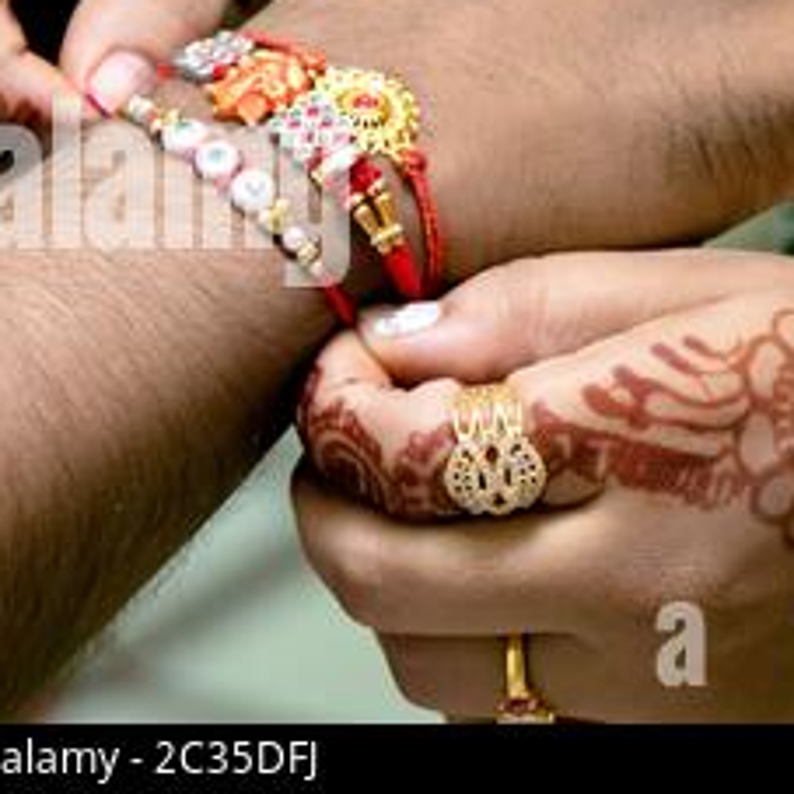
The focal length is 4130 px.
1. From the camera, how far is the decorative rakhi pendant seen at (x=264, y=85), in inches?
roughly 29.5 in
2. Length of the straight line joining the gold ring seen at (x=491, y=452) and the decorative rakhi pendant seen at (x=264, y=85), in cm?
roughly 8.6 cm
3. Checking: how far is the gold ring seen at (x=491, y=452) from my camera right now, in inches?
roughly 27.8 in
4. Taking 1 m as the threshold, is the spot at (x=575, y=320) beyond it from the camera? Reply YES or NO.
NO
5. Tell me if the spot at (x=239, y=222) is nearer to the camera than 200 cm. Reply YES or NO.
YES
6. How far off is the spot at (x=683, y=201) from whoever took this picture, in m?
roughly 0.754 m
